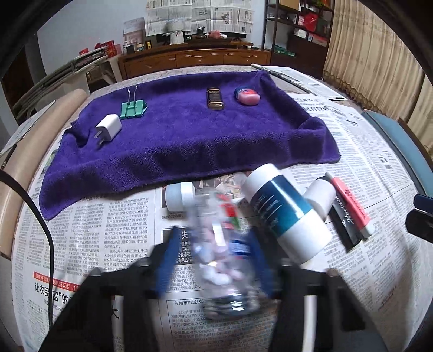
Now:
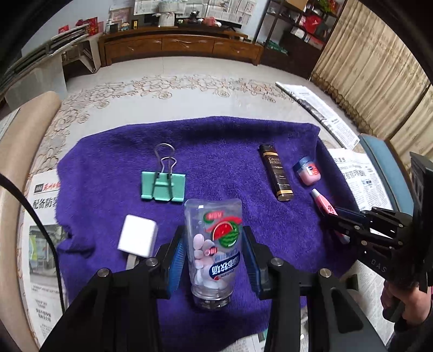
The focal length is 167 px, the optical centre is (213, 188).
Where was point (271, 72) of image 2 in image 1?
hidden
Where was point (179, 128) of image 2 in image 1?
[149, 85]
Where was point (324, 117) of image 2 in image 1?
[300, 81]
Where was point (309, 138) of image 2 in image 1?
[254, 79]
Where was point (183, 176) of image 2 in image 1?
[142, 101]
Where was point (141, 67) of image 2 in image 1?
hidden
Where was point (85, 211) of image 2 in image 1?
[88, 124]
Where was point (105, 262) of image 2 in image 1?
[88, 147]
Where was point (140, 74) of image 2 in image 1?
hidden
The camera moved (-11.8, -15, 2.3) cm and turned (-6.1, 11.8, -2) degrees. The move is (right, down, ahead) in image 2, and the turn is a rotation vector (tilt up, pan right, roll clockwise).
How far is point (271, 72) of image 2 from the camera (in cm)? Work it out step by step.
In image 1: hidden, so can't triangulate
Estimated depth ≈ 161.9 cm
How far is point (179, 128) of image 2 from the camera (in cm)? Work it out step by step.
In image 1: (149, 85)
Lens distortion: too large to triangulate
Estimated depth ≈ 17.0 cm
